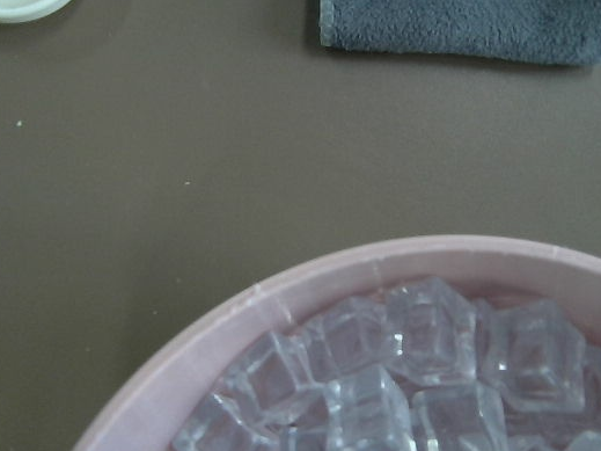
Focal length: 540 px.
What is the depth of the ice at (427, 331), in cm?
15.4
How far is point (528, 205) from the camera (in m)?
0.225
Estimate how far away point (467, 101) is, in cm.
23.0
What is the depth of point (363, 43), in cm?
22.3
